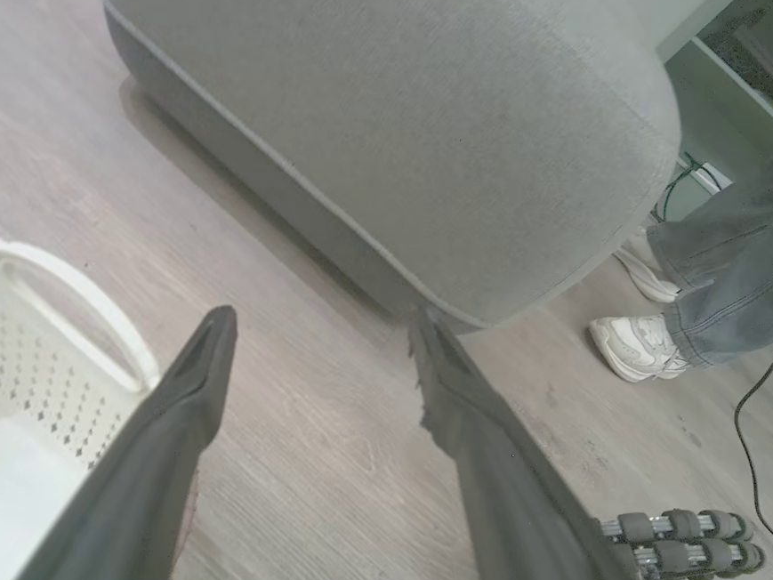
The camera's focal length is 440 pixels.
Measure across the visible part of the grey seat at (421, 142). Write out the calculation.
True span ≈ 45.3 cm
Endpoints: (202, 142), (678, 142)
Span in pixels = 678 - 202 = 476 px
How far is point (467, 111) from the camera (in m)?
0.340
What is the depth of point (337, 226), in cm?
45.1
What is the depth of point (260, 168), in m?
0.469
